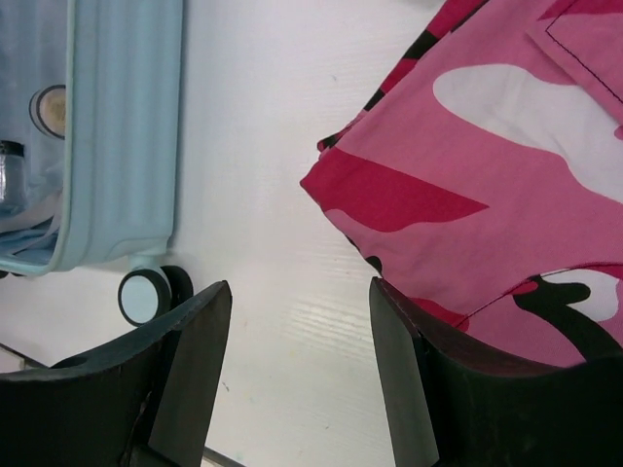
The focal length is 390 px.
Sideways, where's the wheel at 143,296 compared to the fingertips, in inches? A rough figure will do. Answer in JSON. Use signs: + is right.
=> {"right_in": -6}
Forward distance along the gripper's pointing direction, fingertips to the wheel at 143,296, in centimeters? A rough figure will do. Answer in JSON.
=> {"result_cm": 10}
